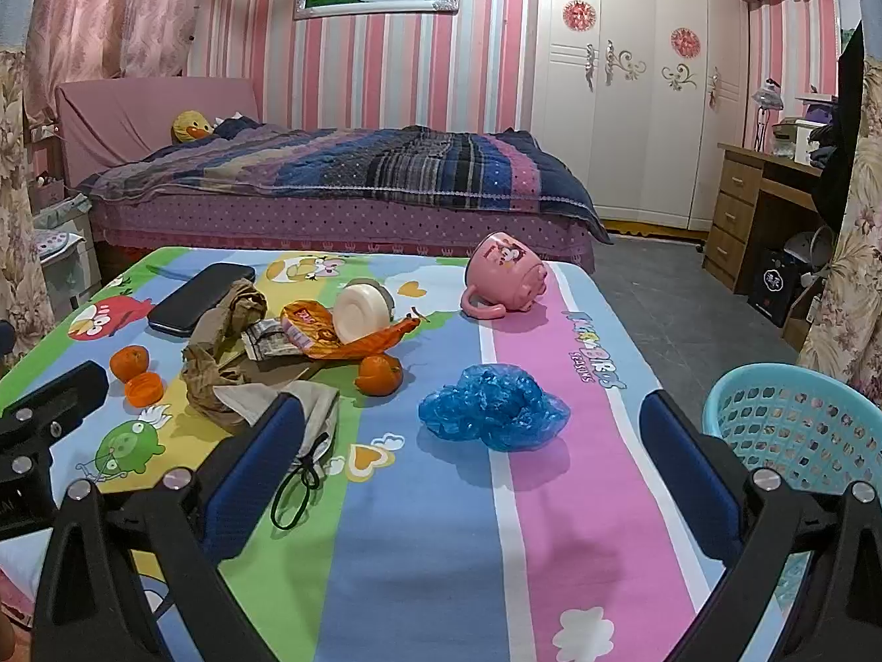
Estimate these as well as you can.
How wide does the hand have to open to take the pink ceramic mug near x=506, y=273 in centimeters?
8.3
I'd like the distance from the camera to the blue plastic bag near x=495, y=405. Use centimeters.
26.1
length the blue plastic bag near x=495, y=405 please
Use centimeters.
9.6
